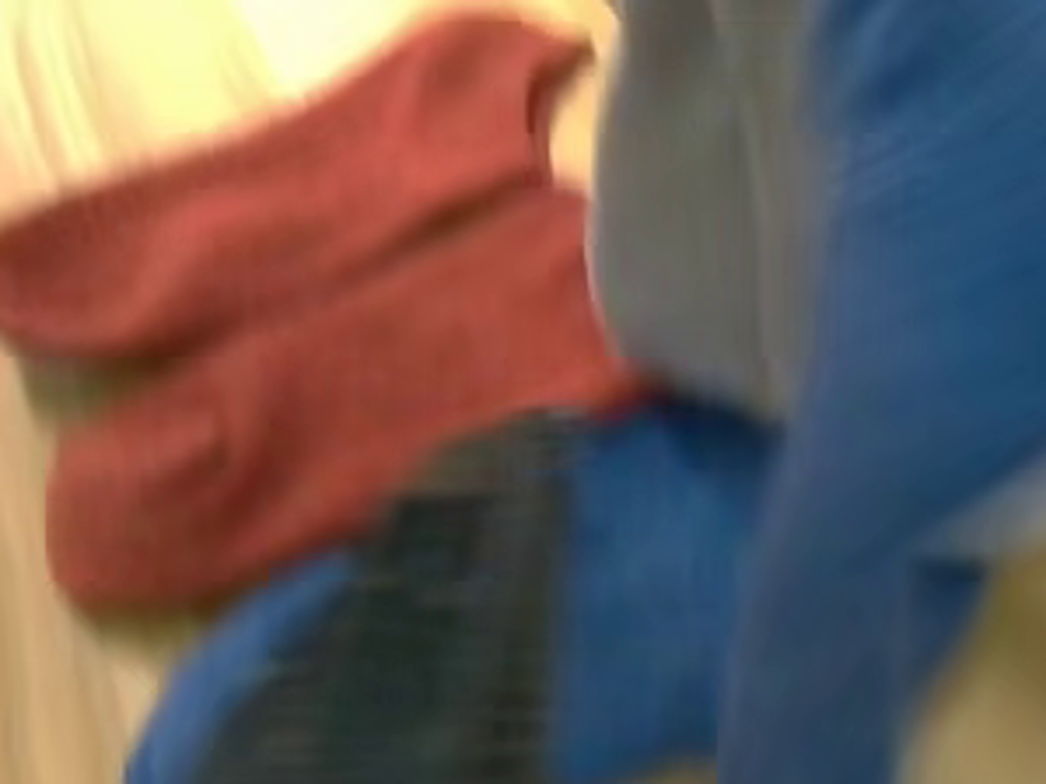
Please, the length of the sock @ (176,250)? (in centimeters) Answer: I'd put the sock @ (176,250) at 18.6 cm.
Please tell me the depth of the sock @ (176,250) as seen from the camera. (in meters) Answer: Estimated at 0.382 m.
